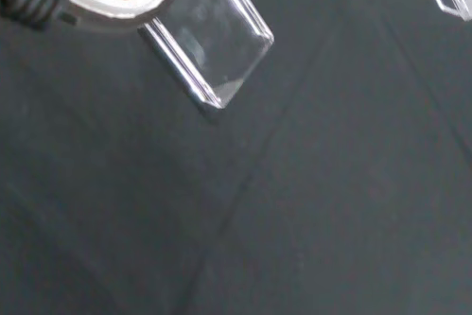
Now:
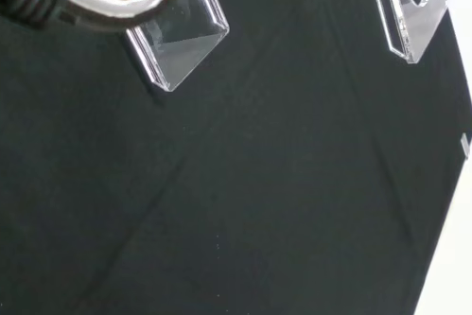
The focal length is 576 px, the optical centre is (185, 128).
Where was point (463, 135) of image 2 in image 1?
out of view
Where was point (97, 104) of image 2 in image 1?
[148, 129]
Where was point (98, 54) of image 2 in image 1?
[142, 79]
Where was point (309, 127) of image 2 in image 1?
[381, 128]
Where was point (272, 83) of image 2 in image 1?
[331, 87]
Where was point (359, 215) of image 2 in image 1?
[457, 216]
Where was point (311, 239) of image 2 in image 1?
[407, 248]
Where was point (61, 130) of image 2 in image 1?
[114, 158]
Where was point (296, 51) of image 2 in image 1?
[351, 52]
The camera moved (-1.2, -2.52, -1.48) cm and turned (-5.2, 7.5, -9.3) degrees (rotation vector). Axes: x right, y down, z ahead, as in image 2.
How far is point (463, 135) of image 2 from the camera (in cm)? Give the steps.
Match in image 1: out of view, so can't triangulate
Estimated depth ≈ 95.2 cm
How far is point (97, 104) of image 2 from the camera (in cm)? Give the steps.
Match in image 1: (148, 129)
Lens distortion: small
With the camera's turn undone = (148, 129) rotated by (5.2, -7.5, 9.3) degrees = (76, 64)
Parallax in y = 64 − 104 = -40 px
Pixels from centre = 64 − 128 = -64 px
Depth = (focal length × move down − pixels from centre × move ahead) / parallax = (576 × (-2.52) − (-64) × (-1.48)) / (-40) = (-1451.52 − 94.72) / (-40) = -1546.24 / (-40) = 38.7 cm
